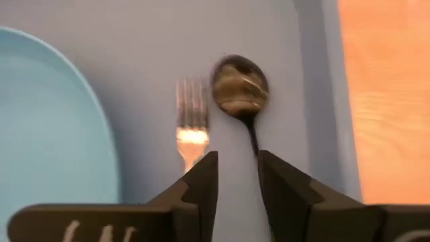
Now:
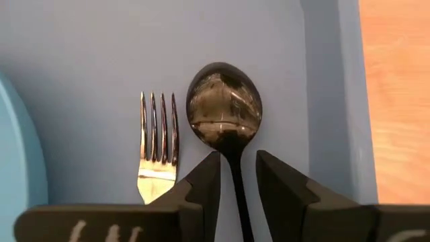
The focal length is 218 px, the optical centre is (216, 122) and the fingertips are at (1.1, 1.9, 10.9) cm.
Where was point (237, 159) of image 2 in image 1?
[251, 123]
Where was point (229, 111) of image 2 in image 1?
[243, 92]
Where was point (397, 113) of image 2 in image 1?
[371, 85]
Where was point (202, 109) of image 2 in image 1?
[223, 92]
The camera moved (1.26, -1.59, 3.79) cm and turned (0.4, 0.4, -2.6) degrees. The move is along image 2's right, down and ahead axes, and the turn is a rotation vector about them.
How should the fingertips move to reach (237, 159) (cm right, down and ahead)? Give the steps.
In image 1: (251, 123)
Lens distortion: small
With the camera's turn undone = (251, 123) rotated by (-0.4, -0.4, 2.6) degrees = (249, 126)
Shift in y = 126 − 159 = -33 px
Pixels from centre = 126 − 122 = 4 px
Depth = (focal length × move down − pixels from centre × move ahead) ÷ shift = (218 × (-1.59) − 4 × 3.79) ÷ (-33) = (-346.62 − 15.16) ÷ (-33) = -361.78 ÷ (-33) = 11.0 cm
Right of the camera = (x − centre x) × depth ÷ focal length = (237 − 216) × 11.0 ÷ 218 = 1.1 cm
Down from the camera = (y − centre y) × depth ÷ focal length = (159 − 122) × 11.0 ÷ 218 = 1.9 cm
Offset = (right, down, depth) − fingertips = (1.1, 1.9, 11.0) − (1.1, 1.9, 10.9) = (0.0, 0.0, 0.1) cm
Between the fingers? yes
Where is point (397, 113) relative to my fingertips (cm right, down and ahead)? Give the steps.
In image 1: (371, 85)
Lens distortion: small
With the camera's turn undone = (371, 85) rotated by (-0.4, -0.4, 2.6) degrees = (370, 94)
Shift in x = 370 − 397 = -27 px
Pixels from centre = 370 − 216 = 154 px
Depth = (focal length × move right − pixels from centre × move ahead) ÷ shift = (218 × 1.26 − 154 × 3.79) ÷ (-27) = (274.68 − 583.66) ÷ (-27) = -308.98 ÷ (-27) = 11.4 cm
Right of the camera ≈ 9.6 cm
Down from the camera ≈ -0.4 cm
Offset = (right, down, depth) − fingertips = (9.6, -0.4, 11.4) − (1.1, 1.9, 10.9) = (8.5, -2.3, 0.5) cm
Between the fingers? no
